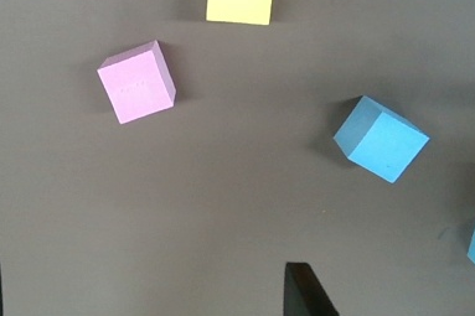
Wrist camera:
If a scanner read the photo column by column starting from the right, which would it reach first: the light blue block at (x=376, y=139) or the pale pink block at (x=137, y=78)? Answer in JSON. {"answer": "the light blue block"}
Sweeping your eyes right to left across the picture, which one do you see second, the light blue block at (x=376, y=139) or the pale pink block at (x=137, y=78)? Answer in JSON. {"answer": "the pale pink block"}
